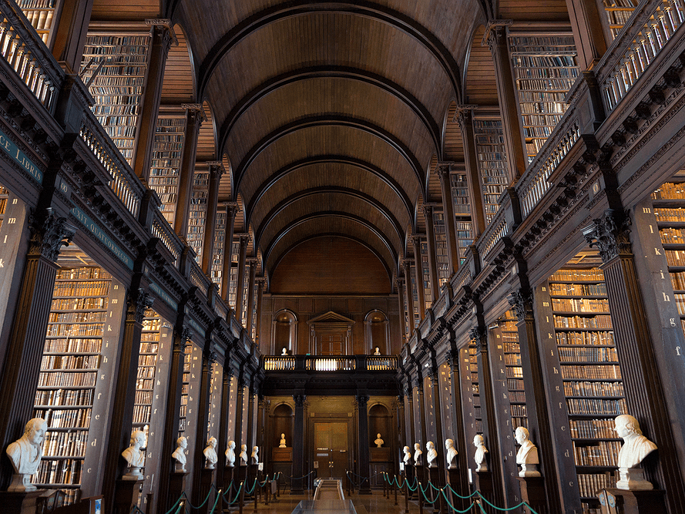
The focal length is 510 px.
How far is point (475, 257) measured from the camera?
9519mm

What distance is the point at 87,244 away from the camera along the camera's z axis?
5.92 m

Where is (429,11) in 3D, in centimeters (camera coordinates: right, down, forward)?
(187, -528, 1104)

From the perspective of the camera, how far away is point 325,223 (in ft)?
78.4

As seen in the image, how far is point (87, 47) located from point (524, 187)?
24.3ft

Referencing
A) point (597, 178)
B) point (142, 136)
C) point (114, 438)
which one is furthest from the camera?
point (142, 136)

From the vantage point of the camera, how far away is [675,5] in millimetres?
4156

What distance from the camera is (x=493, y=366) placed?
8804 millimetres

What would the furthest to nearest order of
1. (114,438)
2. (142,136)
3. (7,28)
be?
(142,136) > (114,438) > (7,28)

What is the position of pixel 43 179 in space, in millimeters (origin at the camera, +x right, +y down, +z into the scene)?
(-2993, -779, 5006)

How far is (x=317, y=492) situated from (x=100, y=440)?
1102cm

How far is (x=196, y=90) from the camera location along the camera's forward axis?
414 inches

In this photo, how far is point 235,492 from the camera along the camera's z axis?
13604 millimetres

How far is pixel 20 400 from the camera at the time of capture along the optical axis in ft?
14.8

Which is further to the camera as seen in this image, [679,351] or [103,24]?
[103,24]

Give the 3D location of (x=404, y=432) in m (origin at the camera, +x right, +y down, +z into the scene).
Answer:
(2.28, 6.44, 18.74)

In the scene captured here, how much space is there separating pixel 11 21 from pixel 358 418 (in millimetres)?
17519

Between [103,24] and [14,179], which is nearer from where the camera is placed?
[14,179]

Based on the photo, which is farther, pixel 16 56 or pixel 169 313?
pixel 169 313

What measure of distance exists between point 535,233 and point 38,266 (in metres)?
5.93

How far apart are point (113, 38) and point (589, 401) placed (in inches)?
363

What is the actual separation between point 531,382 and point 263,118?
36.6 feet

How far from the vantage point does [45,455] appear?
6.42 meters
